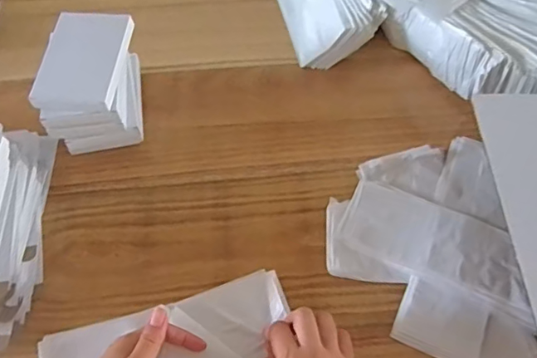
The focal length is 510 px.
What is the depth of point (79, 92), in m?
0.562
